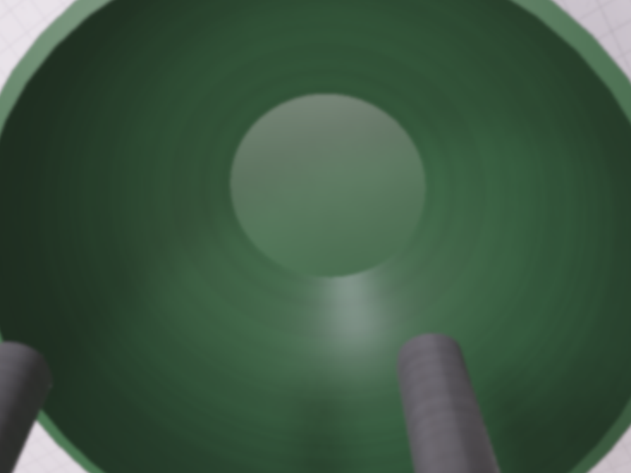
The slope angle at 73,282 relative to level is 77 degrees.
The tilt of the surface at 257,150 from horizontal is 0 degrees.
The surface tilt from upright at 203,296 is 46 degrees.
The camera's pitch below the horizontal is 65 degrees.
